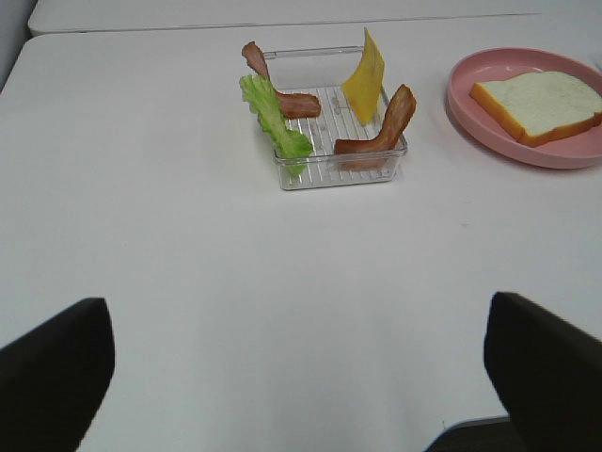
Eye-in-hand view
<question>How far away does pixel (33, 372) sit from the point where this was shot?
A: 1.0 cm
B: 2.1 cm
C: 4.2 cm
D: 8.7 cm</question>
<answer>D</answer>
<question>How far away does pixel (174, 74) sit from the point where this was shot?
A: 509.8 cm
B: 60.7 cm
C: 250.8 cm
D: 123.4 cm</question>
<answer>B</answer>
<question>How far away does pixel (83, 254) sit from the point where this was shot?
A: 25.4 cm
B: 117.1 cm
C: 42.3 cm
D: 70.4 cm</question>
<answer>C</answer>
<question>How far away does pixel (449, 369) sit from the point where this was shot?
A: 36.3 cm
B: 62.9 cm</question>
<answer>A</answer>
